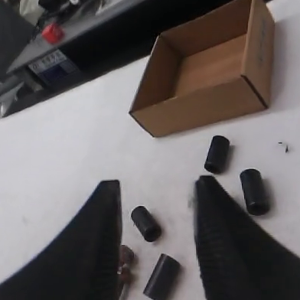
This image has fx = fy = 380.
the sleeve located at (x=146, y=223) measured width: 17 mm
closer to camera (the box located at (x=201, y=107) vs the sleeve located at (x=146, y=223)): the sleeve
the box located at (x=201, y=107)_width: 157 mm
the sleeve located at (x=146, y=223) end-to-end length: 35 mm
